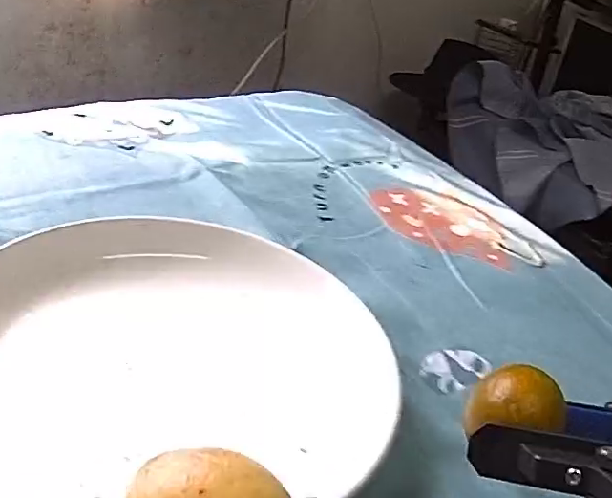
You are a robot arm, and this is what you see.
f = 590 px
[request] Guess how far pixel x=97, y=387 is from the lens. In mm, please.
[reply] The depth is 285 mm.
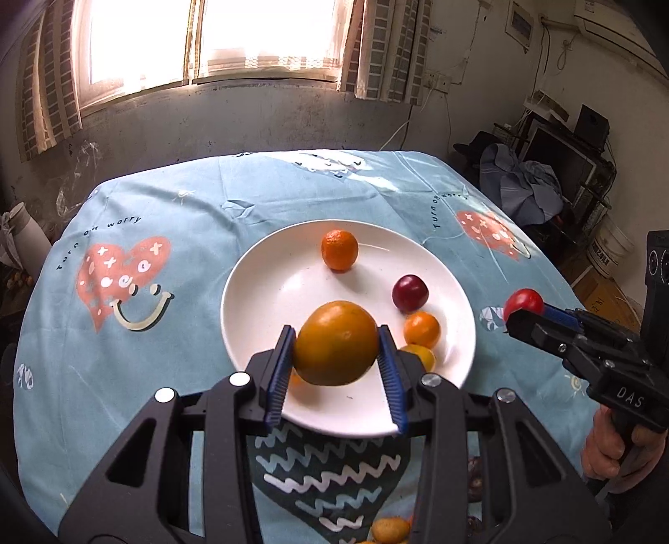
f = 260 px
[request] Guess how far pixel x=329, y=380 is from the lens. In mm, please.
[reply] The depth is 100 mm.
